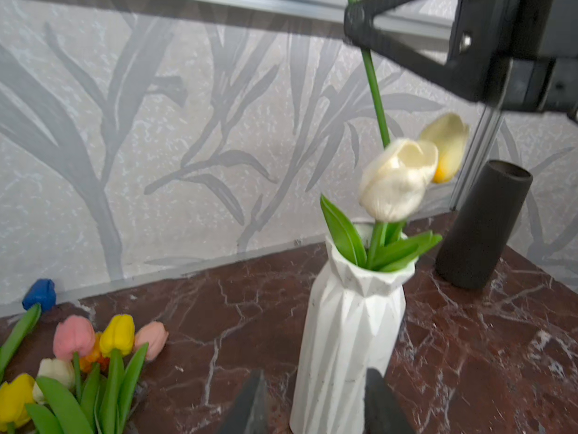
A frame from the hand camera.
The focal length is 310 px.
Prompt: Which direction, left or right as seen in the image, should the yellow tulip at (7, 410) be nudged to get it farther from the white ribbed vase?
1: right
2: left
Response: 2

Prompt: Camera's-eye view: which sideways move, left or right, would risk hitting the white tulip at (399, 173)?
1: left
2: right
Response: 2

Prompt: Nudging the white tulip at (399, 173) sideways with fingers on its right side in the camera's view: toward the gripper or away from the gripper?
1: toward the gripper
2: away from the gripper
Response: 1

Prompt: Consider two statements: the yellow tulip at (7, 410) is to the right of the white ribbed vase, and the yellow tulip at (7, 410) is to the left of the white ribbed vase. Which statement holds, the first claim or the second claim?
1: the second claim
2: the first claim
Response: 1

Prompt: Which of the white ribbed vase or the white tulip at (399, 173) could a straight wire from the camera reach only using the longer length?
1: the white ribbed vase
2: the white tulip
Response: 1

